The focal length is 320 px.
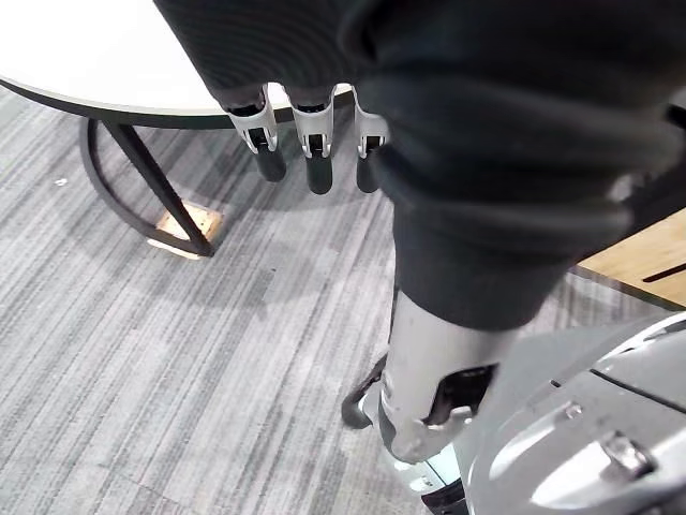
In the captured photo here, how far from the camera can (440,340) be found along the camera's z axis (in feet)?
0.252

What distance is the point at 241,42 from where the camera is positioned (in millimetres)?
70

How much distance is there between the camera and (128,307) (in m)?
0.601

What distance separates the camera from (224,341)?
0.591 metres

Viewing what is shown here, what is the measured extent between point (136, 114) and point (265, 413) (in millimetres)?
468

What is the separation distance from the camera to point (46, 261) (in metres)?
0.619

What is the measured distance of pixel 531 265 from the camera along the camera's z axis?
0.061 metres

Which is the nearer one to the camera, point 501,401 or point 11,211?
point 501,401

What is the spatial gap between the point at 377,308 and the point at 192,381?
0.356m

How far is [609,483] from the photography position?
109 millimetres

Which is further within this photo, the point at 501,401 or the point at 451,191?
the point at 501,401

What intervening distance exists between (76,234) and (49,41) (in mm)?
430

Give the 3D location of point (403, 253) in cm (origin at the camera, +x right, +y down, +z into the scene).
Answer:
(1.1, -0.3, 7.2)

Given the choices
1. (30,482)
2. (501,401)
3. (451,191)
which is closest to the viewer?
(451,191)

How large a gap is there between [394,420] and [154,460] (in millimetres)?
591

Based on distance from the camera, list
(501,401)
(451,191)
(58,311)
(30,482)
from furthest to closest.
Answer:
(58,311) → (30,482) → (501,401) → (451,191)

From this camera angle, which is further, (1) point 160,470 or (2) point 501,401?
(1) point 160,470

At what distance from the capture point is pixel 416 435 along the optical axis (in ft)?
0.335

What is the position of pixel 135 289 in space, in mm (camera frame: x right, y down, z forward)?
(-412, 41, 614)

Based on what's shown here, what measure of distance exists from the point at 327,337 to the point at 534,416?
0.481 meters

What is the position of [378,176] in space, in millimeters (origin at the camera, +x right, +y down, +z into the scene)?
(5, -19, 68)

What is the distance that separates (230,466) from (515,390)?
1.707 feet

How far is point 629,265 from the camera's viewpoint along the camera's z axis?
22.87 inches
